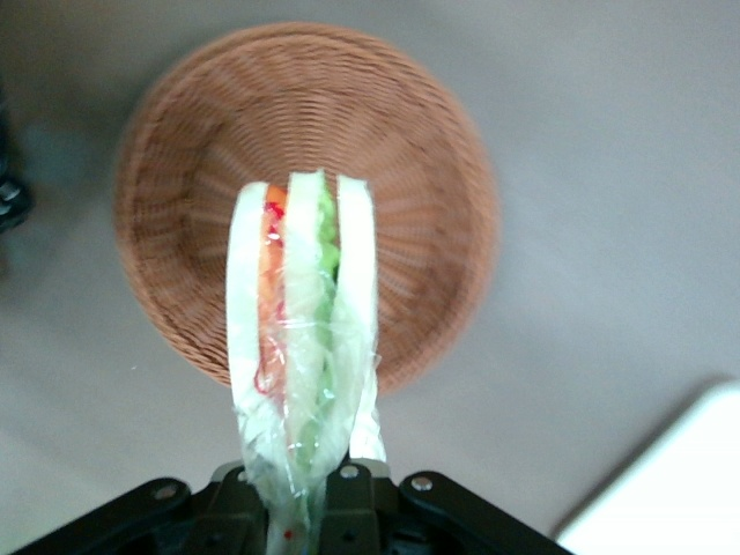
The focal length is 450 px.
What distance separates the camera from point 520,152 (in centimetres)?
37.1

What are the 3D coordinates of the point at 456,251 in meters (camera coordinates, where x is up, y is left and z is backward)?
(0.026, -0.067, -0.363)

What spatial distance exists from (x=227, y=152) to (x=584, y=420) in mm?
416

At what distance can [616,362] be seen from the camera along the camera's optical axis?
0.42 m

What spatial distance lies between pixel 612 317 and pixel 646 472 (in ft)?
0.57

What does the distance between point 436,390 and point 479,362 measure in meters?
0.05

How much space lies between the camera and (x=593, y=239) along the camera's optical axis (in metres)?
0.39

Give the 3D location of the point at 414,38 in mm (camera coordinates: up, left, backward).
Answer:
(191, -32, -349)

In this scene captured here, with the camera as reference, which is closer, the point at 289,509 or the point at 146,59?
the point at 289,509

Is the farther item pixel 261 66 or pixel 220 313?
pixel 220 313

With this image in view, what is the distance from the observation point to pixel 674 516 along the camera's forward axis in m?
0.46

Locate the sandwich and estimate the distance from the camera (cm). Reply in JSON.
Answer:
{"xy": [303, 335], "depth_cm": 13.0}

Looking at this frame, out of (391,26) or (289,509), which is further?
(391,26)

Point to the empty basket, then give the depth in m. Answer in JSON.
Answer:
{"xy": [416, 152], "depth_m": 0.360}

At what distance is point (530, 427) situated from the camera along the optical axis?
44.5 cm

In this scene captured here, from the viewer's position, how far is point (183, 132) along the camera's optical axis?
34.5cm

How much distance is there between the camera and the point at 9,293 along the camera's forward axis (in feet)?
1.39

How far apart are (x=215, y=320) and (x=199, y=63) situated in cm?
20.6

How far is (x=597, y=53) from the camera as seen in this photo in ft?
1.14
